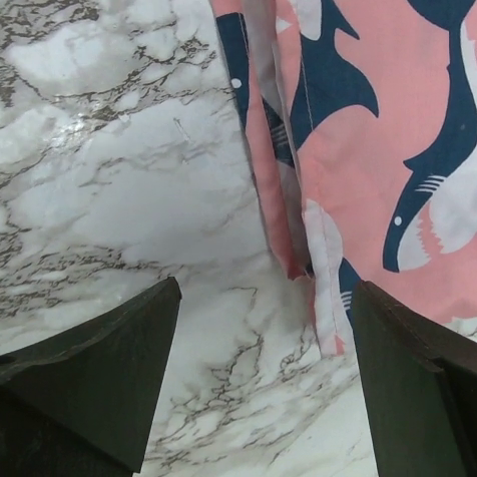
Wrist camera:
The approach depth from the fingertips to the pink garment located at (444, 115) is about 7.9 centimeters.
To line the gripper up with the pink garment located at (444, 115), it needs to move 8.1 centimeters to the right.
